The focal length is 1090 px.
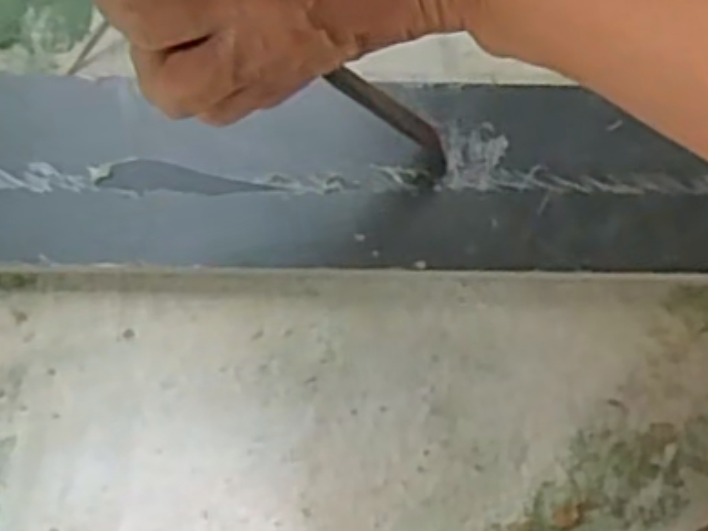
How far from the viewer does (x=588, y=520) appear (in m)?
0.495

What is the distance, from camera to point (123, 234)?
518 mm

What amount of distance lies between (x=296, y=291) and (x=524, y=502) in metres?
0.145

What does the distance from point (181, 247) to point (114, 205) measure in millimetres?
38

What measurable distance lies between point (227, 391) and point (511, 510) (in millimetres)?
143

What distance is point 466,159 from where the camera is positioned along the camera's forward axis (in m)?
0.517

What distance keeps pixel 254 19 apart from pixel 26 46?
264 mm

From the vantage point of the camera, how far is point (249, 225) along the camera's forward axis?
1.691 feet

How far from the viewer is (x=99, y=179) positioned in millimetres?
524

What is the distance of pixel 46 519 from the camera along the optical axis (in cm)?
51.1

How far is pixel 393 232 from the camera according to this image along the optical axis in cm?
51.2

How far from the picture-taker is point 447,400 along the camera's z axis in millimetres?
511

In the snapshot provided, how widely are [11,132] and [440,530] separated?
277 mm

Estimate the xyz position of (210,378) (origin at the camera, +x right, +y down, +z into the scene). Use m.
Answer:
(-0.067, 0.053, 0.520)

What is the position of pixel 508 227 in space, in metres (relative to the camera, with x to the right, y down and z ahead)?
(0.073, -0.018, 0.510)

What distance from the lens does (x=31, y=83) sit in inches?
21.25

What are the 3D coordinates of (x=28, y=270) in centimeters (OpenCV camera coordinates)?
(-15.4, 0.2, 52.8)

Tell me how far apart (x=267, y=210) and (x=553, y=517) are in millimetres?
194
